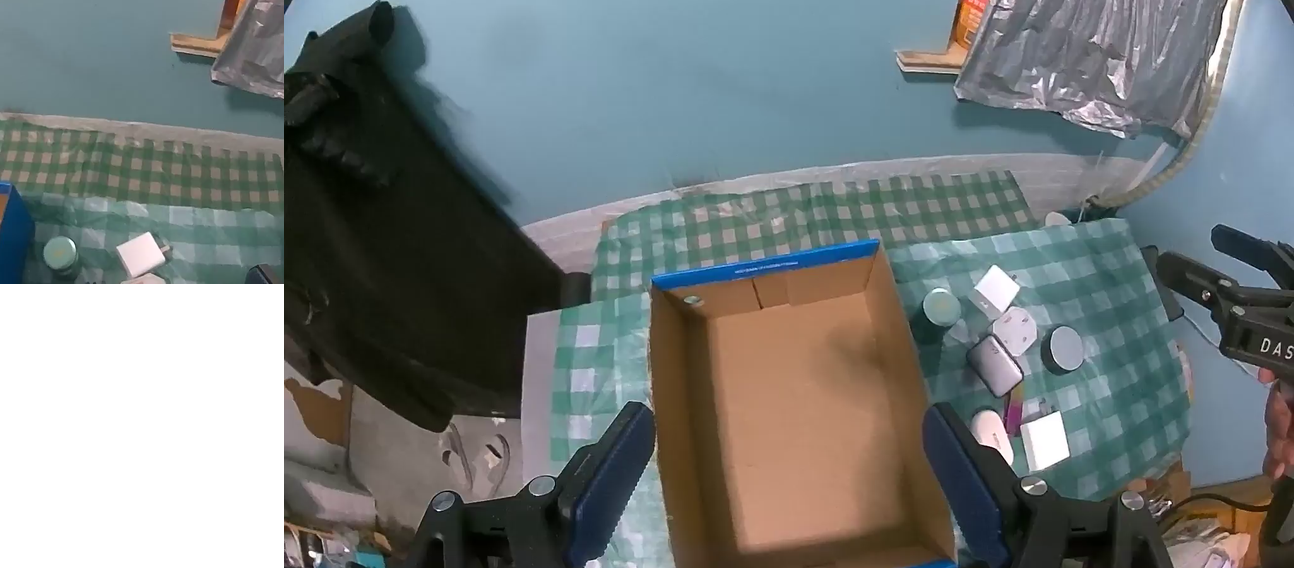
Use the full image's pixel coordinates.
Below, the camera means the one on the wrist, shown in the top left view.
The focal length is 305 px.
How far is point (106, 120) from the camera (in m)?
0.918
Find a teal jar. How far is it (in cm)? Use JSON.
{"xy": [60, 251], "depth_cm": 35.6}
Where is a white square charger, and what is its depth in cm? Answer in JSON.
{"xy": [142, 255], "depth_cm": 38.8}
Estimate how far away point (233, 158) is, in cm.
89.2
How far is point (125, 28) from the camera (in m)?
0.639
